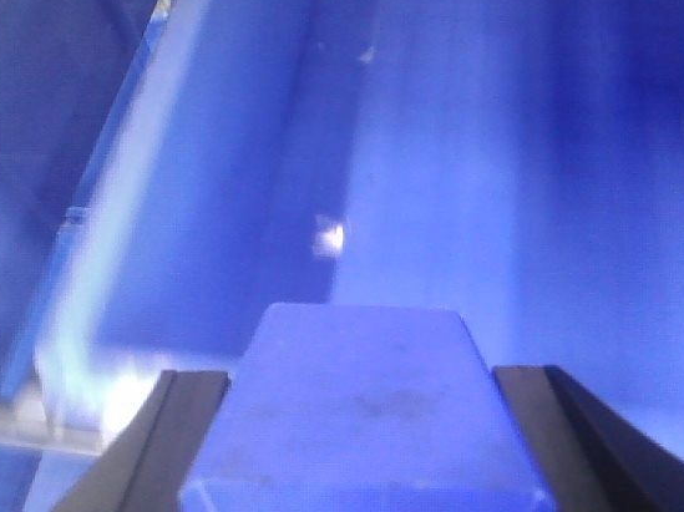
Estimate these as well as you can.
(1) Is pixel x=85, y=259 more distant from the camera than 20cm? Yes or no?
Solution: Yes
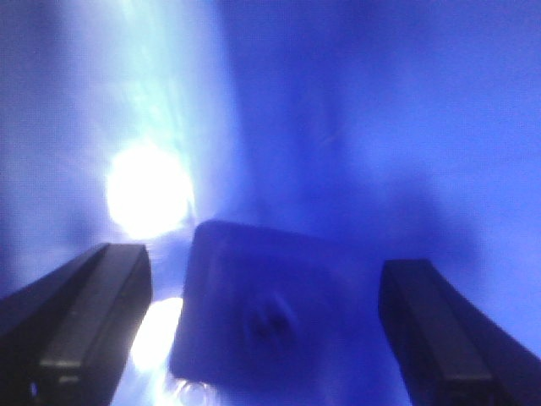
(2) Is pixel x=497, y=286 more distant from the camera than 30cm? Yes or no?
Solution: No
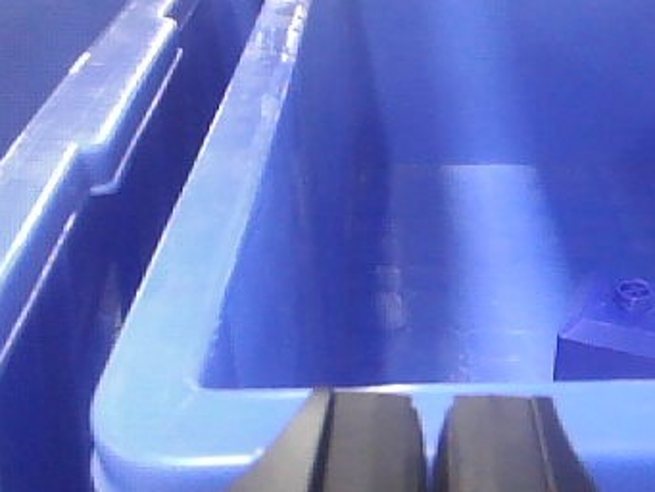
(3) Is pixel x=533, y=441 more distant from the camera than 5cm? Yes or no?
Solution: Yes
